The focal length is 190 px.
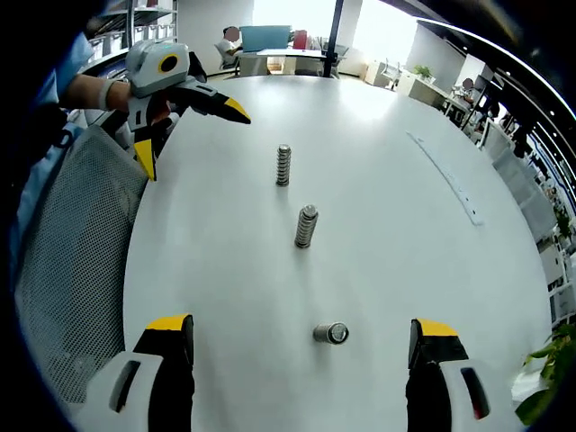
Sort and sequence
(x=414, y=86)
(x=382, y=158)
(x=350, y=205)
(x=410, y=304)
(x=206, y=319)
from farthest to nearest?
(x=414, y=86) > (x=382, y=158) > (x=350, y=205) > (x=410, y=304) > (x=206, y=319)

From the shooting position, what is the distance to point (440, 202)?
0.890 ft

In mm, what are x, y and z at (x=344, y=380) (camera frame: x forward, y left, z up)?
(134, -45, -142)

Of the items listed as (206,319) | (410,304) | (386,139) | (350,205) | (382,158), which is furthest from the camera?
(386,139)

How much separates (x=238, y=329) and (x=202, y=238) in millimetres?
106

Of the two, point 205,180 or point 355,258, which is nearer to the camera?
point 355,258

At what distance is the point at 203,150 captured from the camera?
0.905 feet

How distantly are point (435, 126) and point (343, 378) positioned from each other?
0.81 metres

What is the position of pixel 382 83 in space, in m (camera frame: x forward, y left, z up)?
(2.805, -1.807, 3.029)

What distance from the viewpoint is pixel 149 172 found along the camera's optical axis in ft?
0.46

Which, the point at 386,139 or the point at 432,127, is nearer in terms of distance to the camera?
the point at 386,139

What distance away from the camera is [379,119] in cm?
41.4

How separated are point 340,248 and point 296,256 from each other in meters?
0.05

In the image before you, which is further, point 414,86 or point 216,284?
point 414,86

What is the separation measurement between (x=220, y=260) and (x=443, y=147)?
63.7 cm

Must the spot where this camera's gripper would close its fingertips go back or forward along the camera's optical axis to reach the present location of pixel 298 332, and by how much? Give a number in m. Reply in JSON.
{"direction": "forward", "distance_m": 0.032}

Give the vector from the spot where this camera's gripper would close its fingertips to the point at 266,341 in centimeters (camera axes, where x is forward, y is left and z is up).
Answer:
(2.4, 3.0, -4.0)

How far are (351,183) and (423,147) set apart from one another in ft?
1.00

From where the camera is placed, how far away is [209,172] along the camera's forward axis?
250mm

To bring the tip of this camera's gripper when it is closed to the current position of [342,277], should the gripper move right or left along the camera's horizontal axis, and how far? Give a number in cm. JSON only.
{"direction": "right", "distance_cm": 4.4}

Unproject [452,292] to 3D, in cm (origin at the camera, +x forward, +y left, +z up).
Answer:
(18.6, -21.3, -8.6)

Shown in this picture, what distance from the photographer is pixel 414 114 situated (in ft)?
1.71

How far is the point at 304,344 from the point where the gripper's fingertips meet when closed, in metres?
0.05

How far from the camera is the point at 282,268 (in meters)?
0.19

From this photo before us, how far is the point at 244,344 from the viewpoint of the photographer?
14.6 cm

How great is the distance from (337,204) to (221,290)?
0.557 ft

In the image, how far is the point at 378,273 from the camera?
19.5 centimetres
